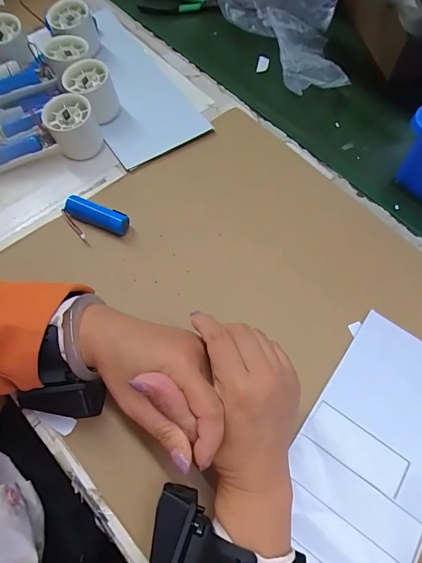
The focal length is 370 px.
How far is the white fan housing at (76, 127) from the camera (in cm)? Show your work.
Edges: (59, 95), (87, 160)
Real size ~ 8.5 cm
Apparent size = sqrt((87 - 59)**2 + (160 - 95)**2) = 71 px
Distance = focal length * real size / apparent size = 370 * 8.5 / 71 = 44.3 cm
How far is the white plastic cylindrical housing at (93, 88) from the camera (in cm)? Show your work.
Edges: (70, 65), (118, 114)
Real size ~ 8.7 cm
Apparent size = sqrt((118 - 70)**2 + (114 - 65)**2) = 69 px
Distance = focal length * real size / apparent size = 370 * 8.7 / 69 = 46.7 cm
